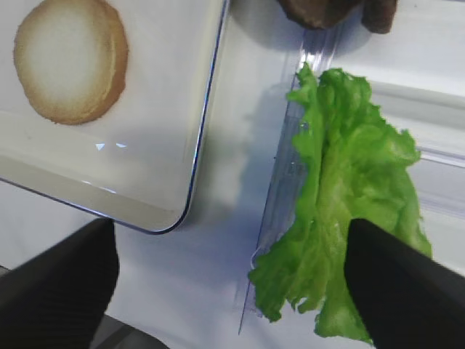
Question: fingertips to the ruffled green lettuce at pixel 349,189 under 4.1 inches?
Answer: yes

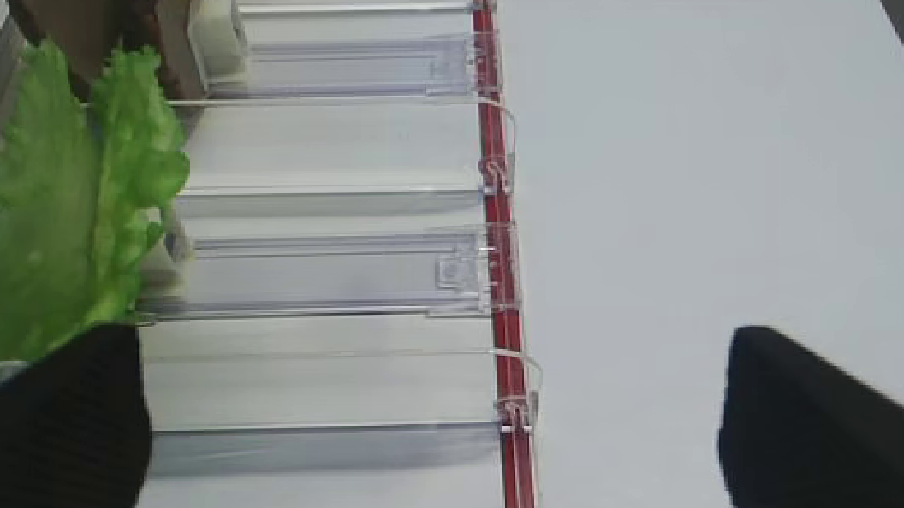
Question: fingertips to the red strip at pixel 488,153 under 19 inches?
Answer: yes

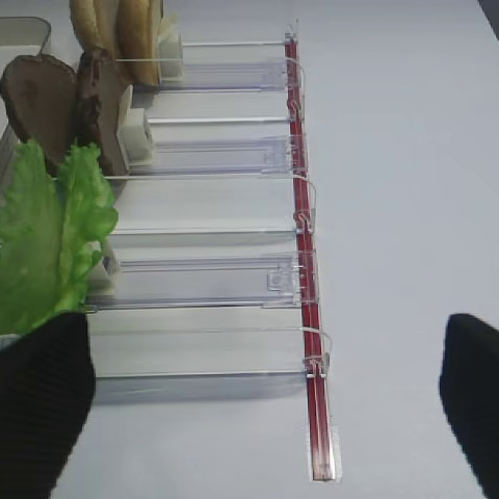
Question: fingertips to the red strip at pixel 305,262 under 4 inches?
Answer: no

